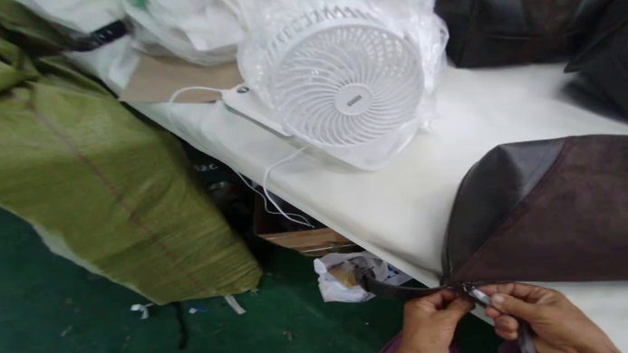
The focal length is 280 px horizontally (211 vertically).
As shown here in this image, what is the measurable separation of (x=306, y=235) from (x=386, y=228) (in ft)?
1.81

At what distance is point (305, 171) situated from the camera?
0.45 metres

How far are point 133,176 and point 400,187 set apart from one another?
0.63m

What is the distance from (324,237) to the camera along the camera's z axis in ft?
3.04

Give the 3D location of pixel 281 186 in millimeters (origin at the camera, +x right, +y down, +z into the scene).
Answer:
(-48, 22, 488)

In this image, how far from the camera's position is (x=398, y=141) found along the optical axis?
1.399 ft

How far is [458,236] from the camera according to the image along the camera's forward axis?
0.855 ft

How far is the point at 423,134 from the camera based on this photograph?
453 mm

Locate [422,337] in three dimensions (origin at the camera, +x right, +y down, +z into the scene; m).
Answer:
(0.101, 0.211, 0.229)

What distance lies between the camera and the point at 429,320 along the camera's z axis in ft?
0.80

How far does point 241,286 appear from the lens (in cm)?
113.1

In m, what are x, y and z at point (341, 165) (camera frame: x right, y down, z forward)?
(0.040, -0.021, 0.445)

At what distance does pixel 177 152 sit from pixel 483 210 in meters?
0.73

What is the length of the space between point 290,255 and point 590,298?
1.12 metres

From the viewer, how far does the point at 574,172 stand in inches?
8.79

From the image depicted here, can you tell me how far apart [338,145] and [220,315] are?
116.1cm

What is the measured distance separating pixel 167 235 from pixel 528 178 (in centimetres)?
91.4

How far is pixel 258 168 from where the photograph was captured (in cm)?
51.3
